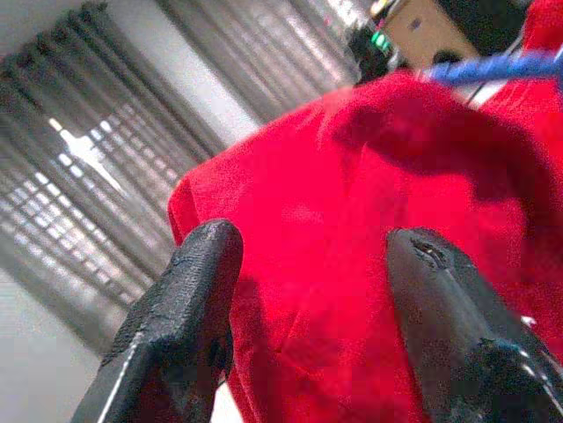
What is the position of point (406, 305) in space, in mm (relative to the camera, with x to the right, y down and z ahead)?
(29, 23, 84)

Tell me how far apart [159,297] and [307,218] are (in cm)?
6.4

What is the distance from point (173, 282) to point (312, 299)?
48mm

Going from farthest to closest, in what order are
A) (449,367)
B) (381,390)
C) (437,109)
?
1. (437,109)
2. (381,390)
3. (449,367)

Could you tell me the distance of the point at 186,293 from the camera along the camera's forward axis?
0.211ft

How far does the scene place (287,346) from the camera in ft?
0.333

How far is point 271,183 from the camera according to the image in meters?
0.133

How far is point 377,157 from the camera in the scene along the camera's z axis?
0.122m

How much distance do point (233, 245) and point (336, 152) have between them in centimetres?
5.0

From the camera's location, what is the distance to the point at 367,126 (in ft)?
0.400

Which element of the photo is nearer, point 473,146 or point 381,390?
point 381,390

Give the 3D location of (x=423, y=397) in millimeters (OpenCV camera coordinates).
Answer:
(29, 39, 73)

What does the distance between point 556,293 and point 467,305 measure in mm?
87

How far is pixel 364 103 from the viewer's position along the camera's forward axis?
0.395 feet

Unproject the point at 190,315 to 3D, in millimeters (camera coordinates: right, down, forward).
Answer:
(-16, 18, 60)

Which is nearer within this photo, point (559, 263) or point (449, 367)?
point (449, 367)

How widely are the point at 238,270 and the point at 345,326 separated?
0.033 metres

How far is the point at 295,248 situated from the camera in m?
0.117

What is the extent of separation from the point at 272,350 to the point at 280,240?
0.036 m

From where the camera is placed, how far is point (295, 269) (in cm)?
11.3

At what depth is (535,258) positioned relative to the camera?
12.3 centimetres

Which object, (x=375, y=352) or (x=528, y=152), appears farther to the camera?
(x=528, y=152)

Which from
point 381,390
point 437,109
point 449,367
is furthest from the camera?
point 437,109
